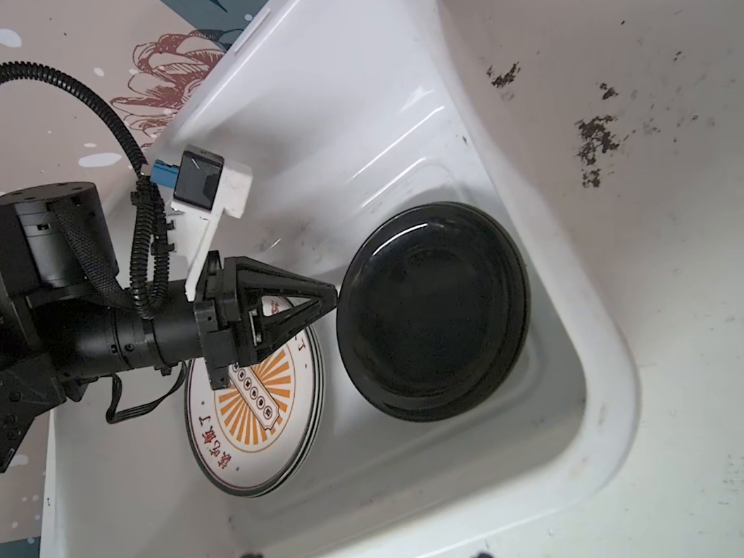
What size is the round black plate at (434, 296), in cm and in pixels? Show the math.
Real span ≈ 14.8 cm
Edges: (432, 203), (432, 420)
Span in pixels = 420 - 203 = 217 px
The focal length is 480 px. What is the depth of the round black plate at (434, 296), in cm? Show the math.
Distance from the camera = focal length · real span / span in pixels = 480 · 14.8 / 217 = 32.7 cm
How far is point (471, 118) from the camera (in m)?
0.21
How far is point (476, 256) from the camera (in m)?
0.33
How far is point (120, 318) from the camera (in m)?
0.32
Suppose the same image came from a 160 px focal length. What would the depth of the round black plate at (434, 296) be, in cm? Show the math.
Distance from the camera = focal length · real span / span in pixels = 160 · 14.8 / 217 = 10.9 cm
